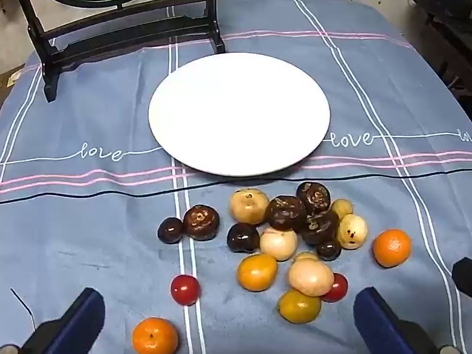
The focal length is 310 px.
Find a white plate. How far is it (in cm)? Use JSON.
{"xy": [229, 114], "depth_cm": 44.3}
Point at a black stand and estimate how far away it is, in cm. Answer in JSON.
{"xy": [99, 46], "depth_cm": 51.2}
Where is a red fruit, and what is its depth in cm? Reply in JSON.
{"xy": [185, 289], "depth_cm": 30.1}
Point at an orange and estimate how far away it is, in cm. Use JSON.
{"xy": [154, 338], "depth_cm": 26.6}
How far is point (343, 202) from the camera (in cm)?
34.8
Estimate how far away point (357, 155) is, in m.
0.406
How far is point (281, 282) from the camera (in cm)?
32.1
